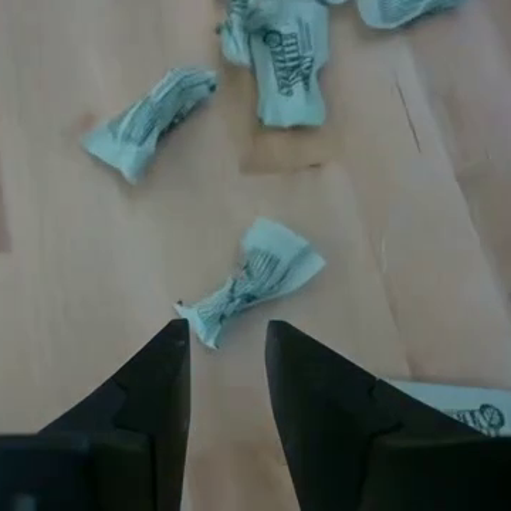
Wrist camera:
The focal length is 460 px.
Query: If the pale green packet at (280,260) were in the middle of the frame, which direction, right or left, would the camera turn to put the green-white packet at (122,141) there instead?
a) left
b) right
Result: a)
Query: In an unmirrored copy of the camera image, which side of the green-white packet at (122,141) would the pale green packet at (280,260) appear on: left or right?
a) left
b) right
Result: b)
